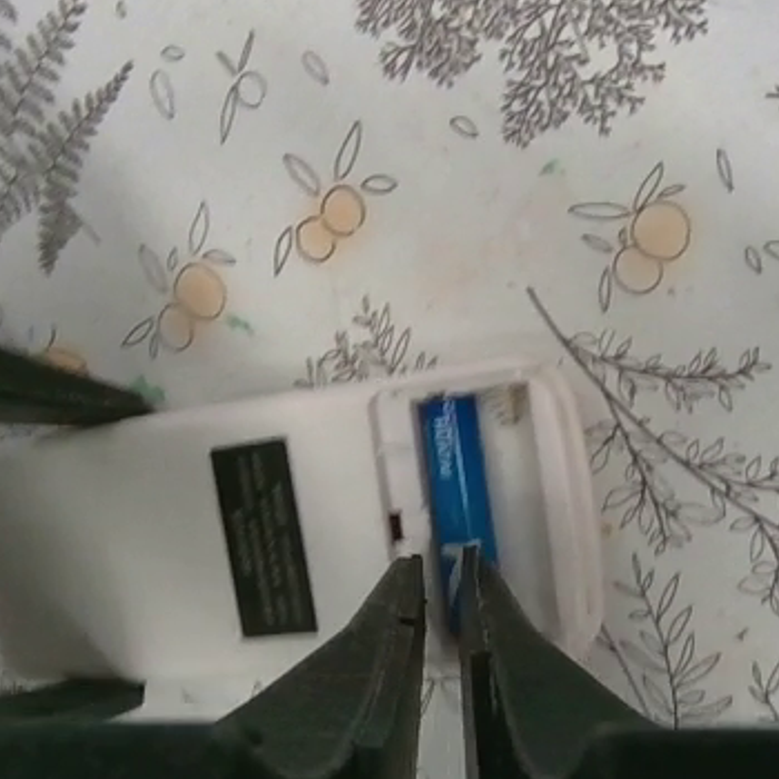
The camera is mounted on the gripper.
Q: I need to line up with the black label. How far sideways?
A: Left: 3.4 centimeters.
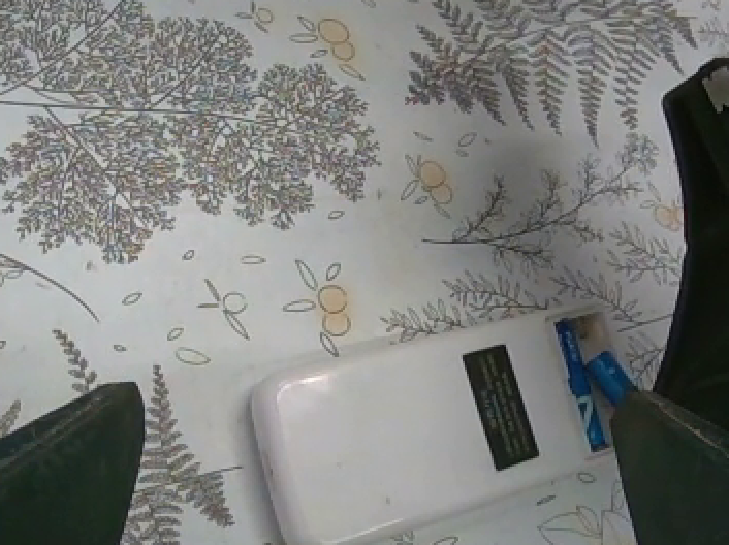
Q: I need to line up with the black label seen at [500, 407]. How far sideways?
A: Right: 3.6 centimeters.
